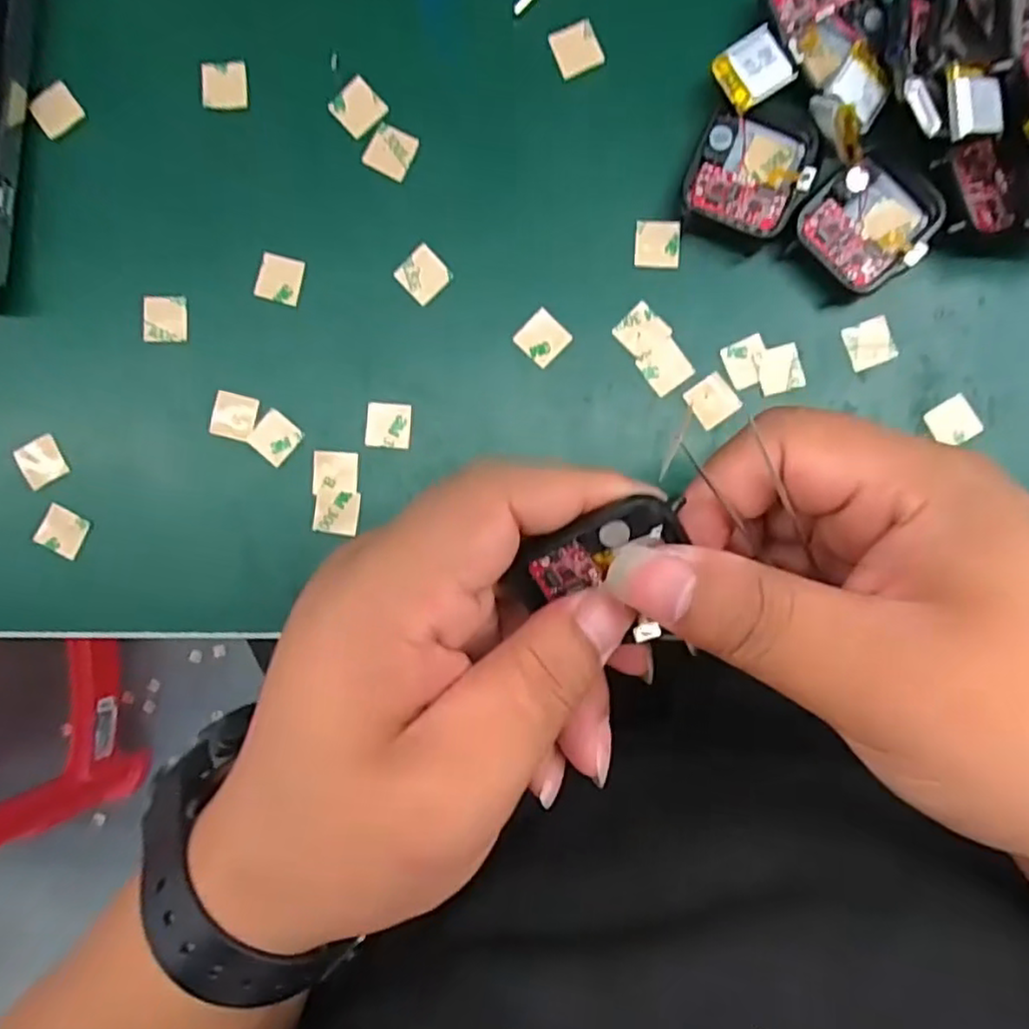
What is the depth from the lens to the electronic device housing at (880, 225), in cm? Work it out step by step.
Edge pixels: (920, 174), (825, 270)
Physical span across the line of sight ≈ 4.5 cm
Span in pixels = √((920 − 825)² + (270 − 174)²) = 135 px
Focal length ≈ 690 px
Depth = focal length × physical span / span in pixels = 690 × 4.5 / 135 = 23.0 cm
